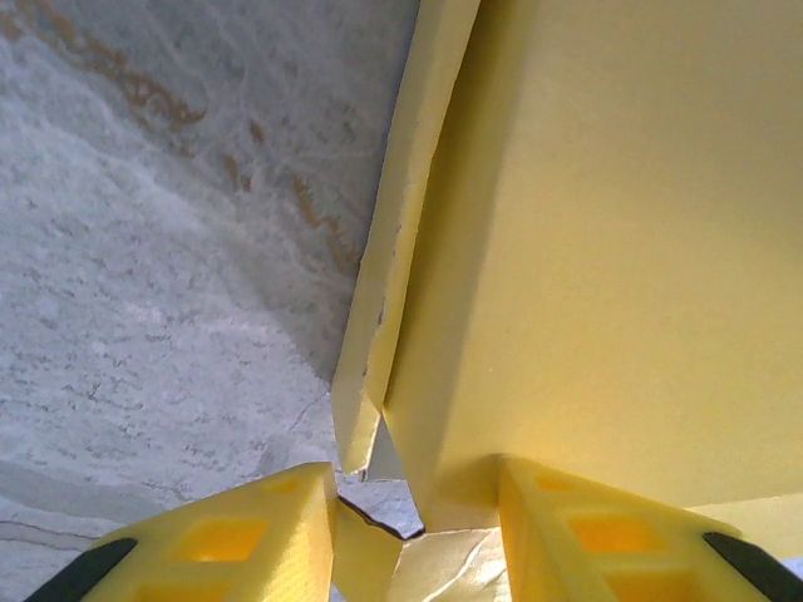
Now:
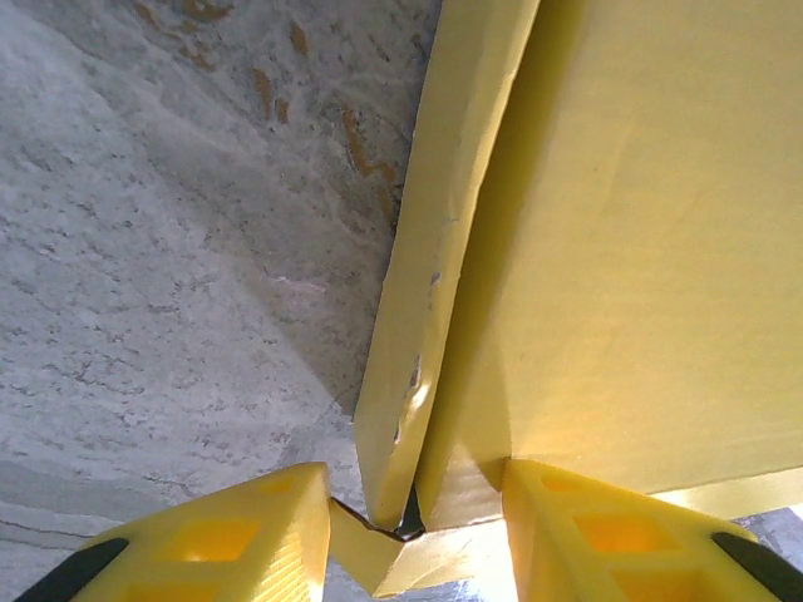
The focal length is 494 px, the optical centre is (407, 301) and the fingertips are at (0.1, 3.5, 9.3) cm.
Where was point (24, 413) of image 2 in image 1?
[45, 427]
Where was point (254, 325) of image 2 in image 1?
[231, 349]
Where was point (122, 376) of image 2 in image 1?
[125, 395]
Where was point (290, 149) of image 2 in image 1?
[254, 211]
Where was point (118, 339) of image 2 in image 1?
[122, 363]
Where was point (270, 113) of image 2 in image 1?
[237, 185]
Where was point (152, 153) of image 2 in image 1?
[148, 219]
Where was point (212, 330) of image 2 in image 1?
[197, 354]
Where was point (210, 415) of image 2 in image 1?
[197, 427]
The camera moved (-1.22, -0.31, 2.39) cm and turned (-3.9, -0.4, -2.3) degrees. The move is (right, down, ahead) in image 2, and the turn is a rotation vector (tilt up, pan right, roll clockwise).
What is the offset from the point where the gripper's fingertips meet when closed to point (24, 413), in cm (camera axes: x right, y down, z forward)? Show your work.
In image 1: (45, 427)
Lens distortion: small
Corrected for the turn = (45, 427) rotated by (3.9, 0.4, 2.3) degrees = (51, 377)
Disparity in y = 377 - 413 = -36 px
Pixels from centre = 377 - 301 = 76 px
Depth = (focal length · move down - pixels from centre · move ahead) / disparity = (494 · (-0.31) - 76 · 2.39) / (-36) = (-153.14 - 181.64) / (-36) = -334.78 / (-36) = 9.3 cm
Right of the camera = (x - centre x) · depth / focal length = (24 - 407) · 9.3 / 494 = -7.2 cm
Down from the camera = (y - centre y) · depth / focal length = (413 - 301) · 9.3 / 494 = 2.1 cm
Offset = (right, down, depth) - fingertips = (-7.2, 2.1, 9.3) - (0.1, 3.5, 9.3) = (-7.3, -1.4, 0.0) cm
Between the fingers? no
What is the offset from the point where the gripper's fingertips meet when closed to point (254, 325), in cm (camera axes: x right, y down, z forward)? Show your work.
In image 1: (231, 349)
Lens distortion: small
Corrected for the turn = (231, 349) rotated by (3.9, 0.4, 2.3) degrees = (234, 308)
Disparity in x = 234 - 254 = -20 px
Pixels from centre = 234 - 407 = -173 px
Depth = (focal length · move right - pixels from centre · move ahead) / disparity = (494 · (-1.22) - (-173) · 2.39) / (-20) = (-602.68 - (-413.47)) / (-20) = -189.21 / (-20) = 9.5 cm
Right of the camera = (x - centre x) · depth / focal length = (254 - 407) · 9.5 / 494 = -2.9 cm
Down from the camera = (y - centre y) · depth / focal length = (325 - 301) · 9.5 / 494 = 0.5 cm
Offset = (right, down, depth) - fingertips = (-2.9, 0.5, 9.5) - (0.1, 3.5, 9.3) = (-3.0, -3.0, 0.2) cm
Between the fingers? no
